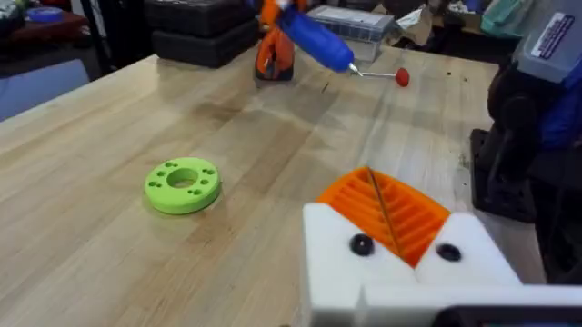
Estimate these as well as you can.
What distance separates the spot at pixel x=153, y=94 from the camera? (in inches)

Estimated at 24 inches.

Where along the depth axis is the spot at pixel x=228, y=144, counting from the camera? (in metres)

About 0.50 metres from the camera.

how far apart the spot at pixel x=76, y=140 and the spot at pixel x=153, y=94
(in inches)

Straight line: 7 inches.

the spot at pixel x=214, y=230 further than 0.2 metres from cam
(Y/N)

Y.

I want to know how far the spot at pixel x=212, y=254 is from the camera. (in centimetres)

It's roughly 34 centimetres from the lens.

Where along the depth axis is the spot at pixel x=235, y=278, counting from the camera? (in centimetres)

About 32 centimetres from the camera.

